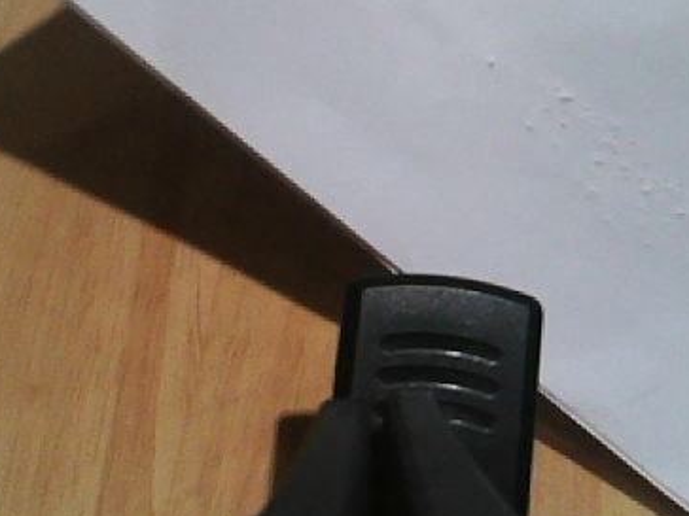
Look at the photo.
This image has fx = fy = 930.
Please determine whether point (402,303) is closer to the camera than point (17,465).
yes

Compared with point (470,31), is point (224,23) closer to the camera?
yes

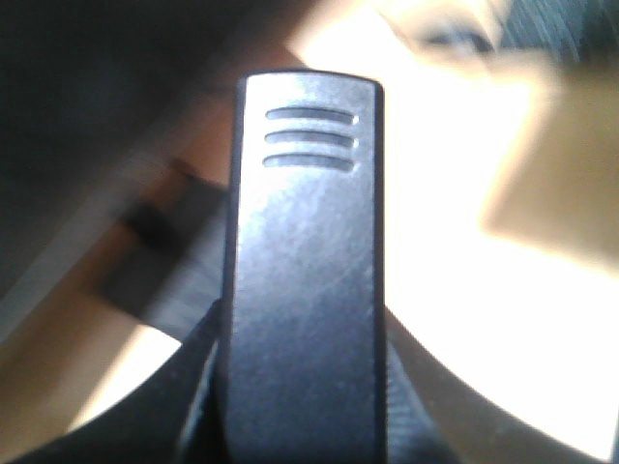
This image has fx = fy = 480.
Please determine whether point (354,197) is closer to the camera than point (177,325).
yes

Compared with point (265,362), is point (106,136) closer to the camera?
no

